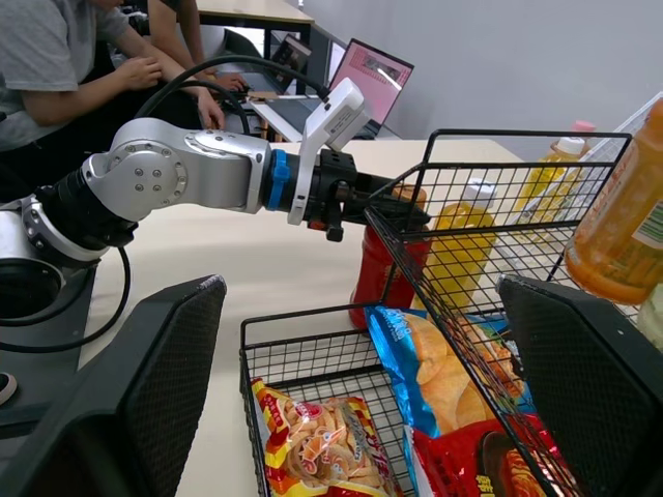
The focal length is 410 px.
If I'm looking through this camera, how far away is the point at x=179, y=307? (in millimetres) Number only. 76
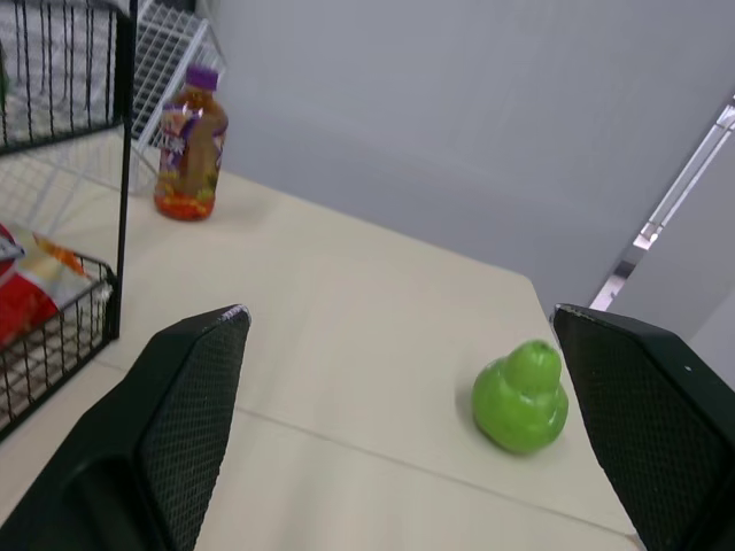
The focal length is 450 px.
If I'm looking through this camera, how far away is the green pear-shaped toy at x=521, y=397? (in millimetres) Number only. 307
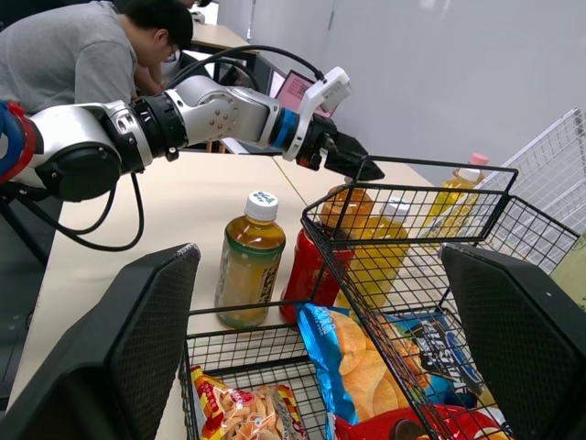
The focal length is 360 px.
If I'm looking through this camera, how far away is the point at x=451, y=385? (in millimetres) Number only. 289
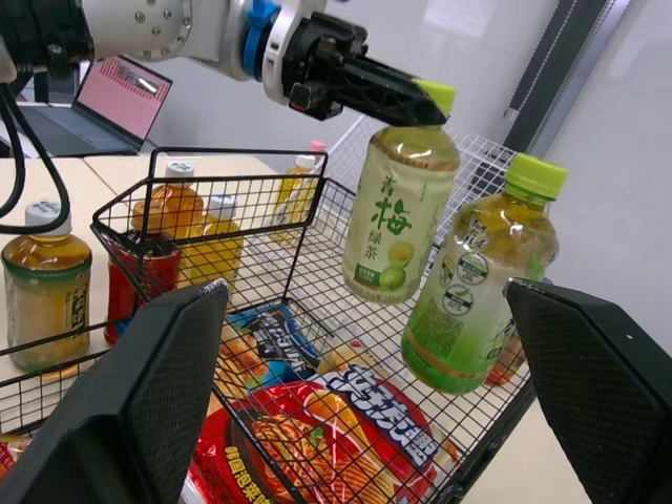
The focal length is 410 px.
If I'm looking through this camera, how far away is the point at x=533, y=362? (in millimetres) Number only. 92
